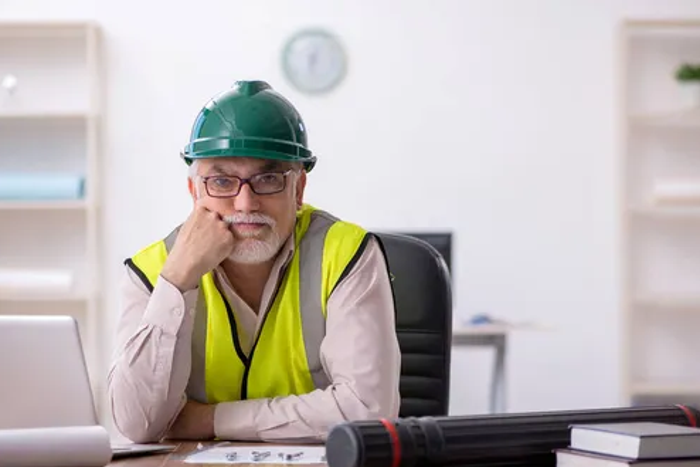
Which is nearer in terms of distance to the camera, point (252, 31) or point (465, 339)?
point (465, 339)

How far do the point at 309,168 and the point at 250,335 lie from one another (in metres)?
0.32

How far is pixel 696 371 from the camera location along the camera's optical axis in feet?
18.2

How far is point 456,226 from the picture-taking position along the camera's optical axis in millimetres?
5492

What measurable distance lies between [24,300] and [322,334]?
3.63 m

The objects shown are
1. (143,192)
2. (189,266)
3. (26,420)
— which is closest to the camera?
(26,420)

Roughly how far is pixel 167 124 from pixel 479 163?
1.43 m

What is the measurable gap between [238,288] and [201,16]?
3.52 metres

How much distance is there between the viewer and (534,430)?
135cm

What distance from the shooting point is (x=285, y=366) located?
2.12 meters

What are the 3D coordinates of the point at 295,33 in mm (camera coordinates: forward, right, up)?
(5503, -248, 909)

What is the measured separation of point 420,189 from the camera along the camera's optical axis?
5500mm

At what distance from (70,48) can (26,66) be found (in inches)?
8.5

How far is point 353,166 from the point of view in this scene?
18.0 ft

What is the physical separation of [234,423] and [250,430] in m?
0.03

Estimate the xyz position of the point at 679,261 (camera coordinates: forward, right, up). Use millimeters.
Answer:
(5543, 1510, -130)

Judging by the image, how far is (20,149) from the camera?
5.52m

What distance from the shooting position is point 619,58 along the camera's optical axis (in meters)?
5.37

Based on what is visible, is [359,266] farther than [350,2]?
No

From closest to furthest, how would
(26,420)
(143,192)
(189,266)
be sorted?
(26,420) < (189,266) < (143,192)

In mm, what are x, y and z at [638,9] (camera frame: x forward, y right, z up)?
(5558, 1325, 1029)

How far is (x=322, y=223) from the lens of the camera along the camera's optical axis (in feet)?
7.35
